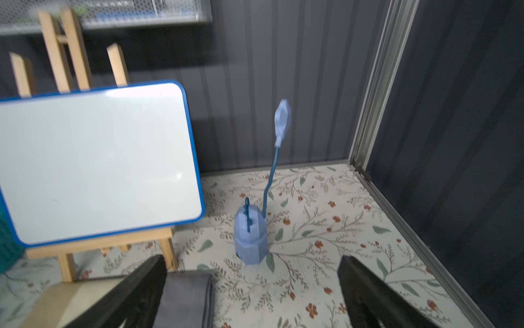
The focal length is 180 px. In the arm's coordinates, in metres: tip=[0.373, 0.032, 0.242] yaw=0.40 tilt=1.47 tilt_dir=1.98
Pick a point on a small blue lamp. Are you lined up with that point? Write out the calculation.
Small blue lamp: pixel (251, 236)
Where the gripper would land if it went straight down: below the picture
Gap right in the picture ≈ -0.018 m
Gap up in the picture ≈ 0.135 m
Picture right, in the arm's axes = (cos(yaw), sin(yaw)) = (cos(0.40), sin(0.40)) = (0.921, 0.389)
Picture up, in the arm's axes = (-sin(yaw), cos(yaw)) = (-0.389, 0.921)
Move = gap right * picture right + gap up * picture up = -0.018 * (0.921, 0.389) + 0.135 * (-0.389, 0.921) = (-0.069, 0.117) m
Goal = tip + move = (0.373, 0.032) + (-0.069, 0.117) = (0.304, 0.149) m
Length of the move = sqrt((-0.069)^2 + 0.117^2) = 0.136 m
Lined up (within 0.02 m)? 0.136 >= 0.02, so no
